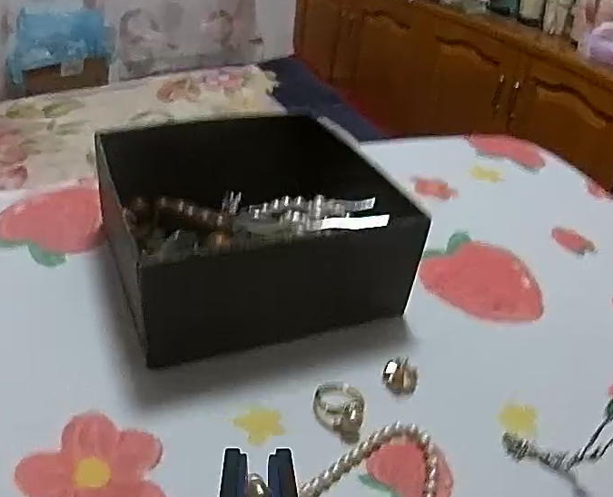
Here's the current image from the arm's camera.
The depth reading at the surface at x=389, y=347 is 0.252 metres.
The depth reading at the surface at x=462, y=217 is 0.365 metres.
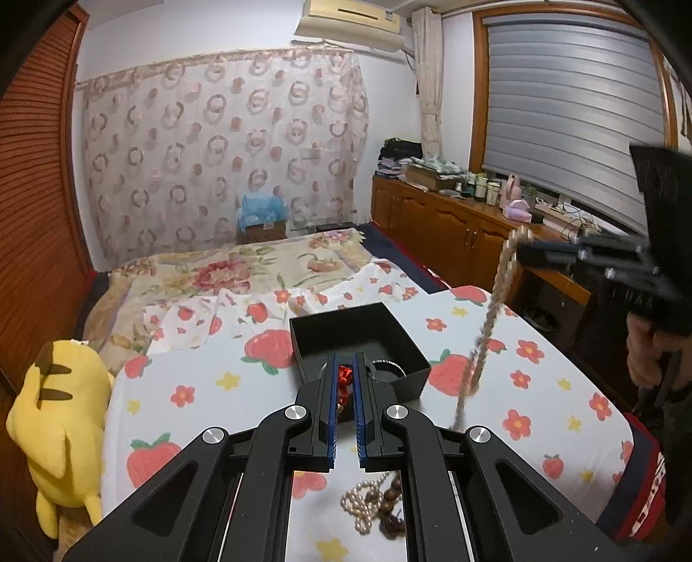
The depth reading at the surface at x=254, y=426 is 0.252 metres.
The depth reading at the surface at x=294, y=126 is 1.702 metres.
